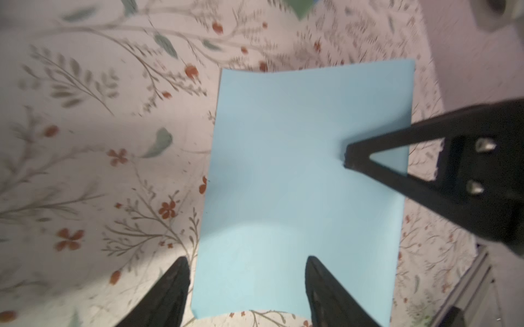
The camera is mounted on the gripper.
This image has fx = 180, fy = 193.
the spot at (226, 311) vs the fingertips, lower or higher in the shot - lower
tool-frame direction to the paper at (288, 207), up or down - down
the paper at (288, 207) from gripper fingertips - 85 mm
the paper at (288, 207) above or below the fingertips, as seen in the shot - above
